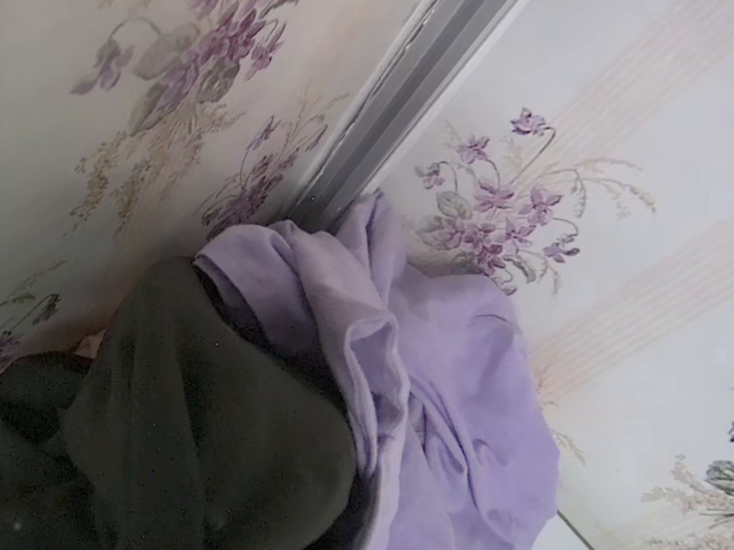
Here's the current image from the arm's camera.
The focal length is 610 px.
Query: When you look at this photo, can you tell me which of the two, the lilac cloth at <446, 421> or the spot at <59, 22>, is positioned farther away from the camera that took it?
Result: The lilac cloth at <446, 421> lies farther out.
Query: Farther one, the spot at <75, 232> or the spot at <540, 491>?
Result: That's the spot at <540, 491>.
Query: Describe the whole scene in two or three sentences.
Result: Crumpled fabric, one piece lilac and another a dark greenish grey, sits in the lower part of the view. Behind it are pale surfaces with purple flowers and faint peach stripes, and a grey strip runs between them down to the cloth. The view is tilted and the left side is more shadowed than the right.
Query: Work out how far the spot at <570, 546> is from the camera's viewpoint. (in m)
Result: I'd say 0.542 m.
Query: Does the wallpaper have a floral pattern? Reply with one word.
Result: Yes
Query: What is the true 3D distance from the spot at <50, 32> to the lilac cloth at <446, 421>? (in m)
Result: ~0.360 m
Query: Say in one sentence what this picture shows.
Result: A lilac cloth and a dark cloth are bunched together against walls covered in flowered wallpaper.
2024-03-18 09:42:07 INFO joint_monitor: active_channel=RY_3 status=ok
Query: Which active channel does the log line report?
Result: The log line reports RY_3 as the active channel.
